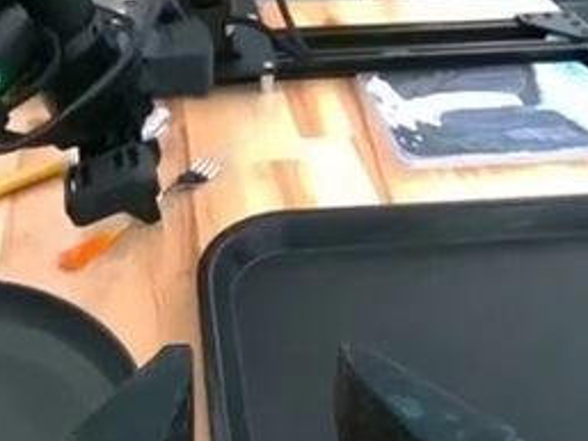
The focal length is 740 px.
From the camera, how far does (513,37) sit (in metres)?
0.79

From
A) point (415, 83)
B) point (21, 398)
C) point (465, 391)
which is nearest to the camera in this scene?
point (21, 398)

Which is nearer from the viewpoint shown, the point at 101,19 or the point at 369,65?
the point at 101,19

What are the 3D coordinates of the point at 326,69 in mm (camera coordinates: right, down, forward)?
(28, -144, 725)

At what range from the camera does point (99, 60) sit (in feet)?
1.40

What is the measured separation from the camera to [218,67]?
698 mm

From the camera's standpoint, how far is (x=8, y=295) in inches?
17.20

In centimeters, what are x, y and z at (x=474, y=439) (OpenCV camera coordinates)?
(1.8, 2.2, 7.7)

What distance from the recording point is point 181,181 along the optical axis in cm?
58.1

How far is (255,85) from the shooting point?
0.71m

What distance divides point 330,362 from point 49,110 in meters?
0.22

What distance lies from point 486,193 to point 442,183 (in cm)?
3.3

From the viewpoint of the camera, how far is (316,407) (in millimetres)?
417

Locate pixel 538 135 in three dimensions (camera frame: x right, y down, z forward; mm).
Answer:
(200, -70, 648)

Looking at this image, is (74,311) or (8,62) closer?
(8,62)

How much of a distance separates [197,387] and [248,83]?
1.205 ft

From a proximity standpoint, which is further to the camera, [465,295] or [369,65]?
[369,65]

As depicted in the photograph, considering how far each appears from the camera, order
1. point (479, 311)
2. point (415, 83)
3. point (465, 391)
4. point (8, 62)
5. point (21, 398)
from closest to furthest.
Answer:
point (8, 62) < point (21, 398) < point (465, 391) < point (479, 311) < point (415, 83)

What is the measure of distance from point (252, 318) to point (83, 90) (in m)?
0.17

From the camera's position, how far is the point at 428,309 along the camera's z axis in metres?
0.49

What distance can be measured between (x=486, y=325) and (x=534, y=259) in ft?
0.26

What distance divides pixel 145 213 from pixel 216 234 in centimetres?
6.4

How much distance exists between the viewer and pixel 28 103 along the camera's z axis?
0.43 metres
